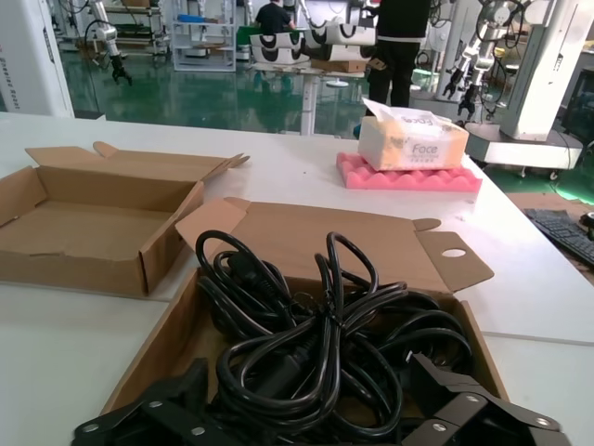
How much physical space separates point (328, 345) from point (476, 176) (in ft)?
1.82

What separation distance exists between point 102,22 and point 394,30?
189.2cm

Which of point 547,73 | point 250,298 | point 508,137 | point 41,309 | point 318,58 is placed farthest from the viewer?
point 508,137

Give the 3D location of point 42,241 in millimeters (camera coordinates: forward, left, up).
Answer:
(427, 304, -19)

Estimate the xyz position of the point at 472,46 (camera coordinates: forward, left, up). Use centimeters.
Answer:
(212.0, -102.5, 104.7)

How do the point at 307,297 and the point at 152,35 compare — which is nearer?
the point at 307,297

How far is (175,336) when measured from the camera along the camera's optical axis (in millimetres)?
289

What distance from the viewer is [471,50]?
2092 mm

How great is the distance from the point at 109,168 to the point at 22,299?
234 millimetres

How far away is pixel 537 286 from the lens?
0.39 metres

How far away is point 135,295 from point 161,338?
115 mm

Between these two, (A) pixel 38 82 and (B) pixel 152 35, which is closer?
(A) pixel 38 82

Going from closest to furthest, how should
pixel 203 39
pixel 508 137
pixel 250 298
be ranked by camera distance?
1. pixel 250 298
2. pixel 508 137
3. pixel 203 39

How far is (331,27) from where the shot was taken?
163.2 centimetres

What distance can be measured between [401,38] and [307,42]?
0.96 metres

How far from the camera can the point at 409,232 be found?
462 mm

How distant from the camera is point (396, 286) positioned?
275 millimetres

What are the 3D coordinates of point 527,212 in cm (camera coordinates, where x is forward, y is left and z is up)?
(130.9, -83.1, 4.5)

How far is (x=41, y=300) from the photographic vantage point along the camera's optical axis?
354mm

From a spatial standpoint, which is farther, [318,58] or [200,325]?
[318,58]

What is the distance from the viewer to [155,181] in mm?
491

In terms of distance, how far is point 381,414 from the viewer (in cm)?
22.5

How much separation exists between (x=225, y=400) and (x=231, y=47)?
5694 mm
